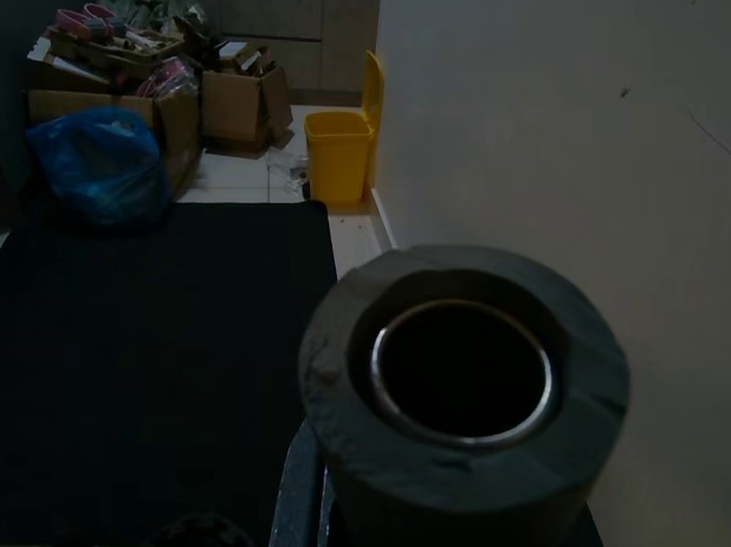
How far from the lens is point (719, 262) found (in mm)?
373

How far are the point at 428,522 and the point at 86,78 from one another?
1.66 meters

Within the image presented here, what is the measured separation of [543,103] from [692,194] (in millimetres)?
264

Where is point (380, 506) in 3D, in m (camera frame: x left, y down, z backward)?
(-0.002, 0.036, -0.074)

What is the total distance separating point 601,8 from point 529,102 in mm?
152

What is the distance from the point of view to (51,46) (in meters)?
1.38

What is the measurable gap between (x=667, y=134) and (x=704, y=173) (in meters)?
0.05

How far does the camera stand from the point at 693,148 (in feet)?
1.29

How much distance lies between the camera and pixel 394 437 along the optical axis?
0.07 metres

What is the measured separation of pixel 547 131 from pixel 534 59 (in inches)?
4.17

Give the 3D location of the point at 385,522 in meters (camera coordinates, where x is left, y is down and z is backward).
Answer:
(-0.003, 0.039, -0.076)

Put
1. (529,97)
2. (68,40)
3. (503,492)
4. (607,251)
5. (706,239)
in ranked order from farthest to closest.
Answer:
1. (68,40)
2. (529,97)
3. (607,251)
4. (706,239)
5. (503,492)

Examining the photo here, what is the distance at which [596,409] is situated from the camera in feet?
0.25

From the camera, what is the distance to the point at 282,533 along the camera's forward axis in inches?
3.22

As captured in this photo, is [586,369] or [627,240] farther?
[627,240]

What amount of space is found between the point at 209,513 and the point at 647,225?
777 mm

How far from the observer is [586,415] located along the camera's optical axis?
0.08 meters

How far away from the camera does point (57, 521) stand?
0.78 m

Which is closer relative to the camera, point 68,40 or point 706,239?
point 706,239

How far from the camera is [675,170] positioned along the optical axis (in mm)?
411

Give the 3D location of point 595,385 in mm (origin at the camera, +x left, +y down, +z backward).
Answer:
(-37, 18, -78)

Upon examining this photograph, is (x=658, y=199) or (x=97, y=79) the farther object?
(x=97, y=79)

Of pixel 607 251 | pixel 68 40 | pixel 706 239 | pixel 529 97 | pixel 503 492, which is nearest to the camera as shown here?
pixel 503 492
